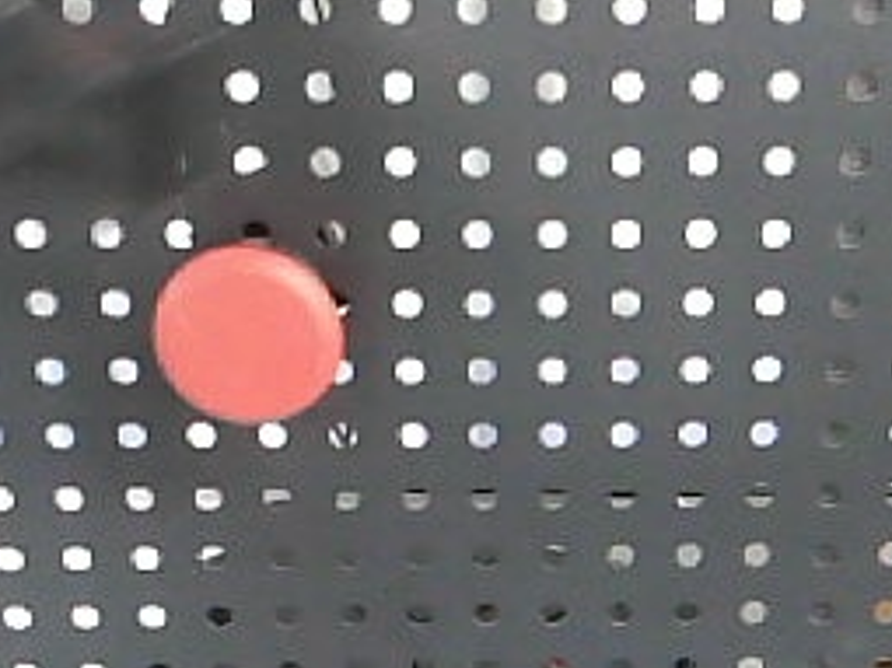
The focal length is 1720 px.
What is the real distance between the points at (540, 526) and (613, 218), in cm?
7.5
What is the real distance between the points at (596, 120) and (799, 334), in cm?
6.4
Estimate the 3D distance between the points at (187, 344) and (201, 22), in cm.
6.5
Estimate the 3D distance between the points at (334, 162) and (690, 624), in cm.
13.7
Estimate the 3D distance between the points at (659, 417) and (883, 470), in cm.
5.2
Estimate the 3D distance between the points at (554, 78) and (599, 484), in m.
0.093
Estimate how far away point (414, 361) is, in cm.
37.9
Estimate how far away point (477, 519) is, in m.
0.397
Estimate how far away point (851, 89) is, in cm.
35.1
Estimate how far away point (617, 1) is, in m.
0.344
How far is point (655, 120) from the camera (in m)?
0.355
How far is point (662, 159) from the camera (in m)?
0.359
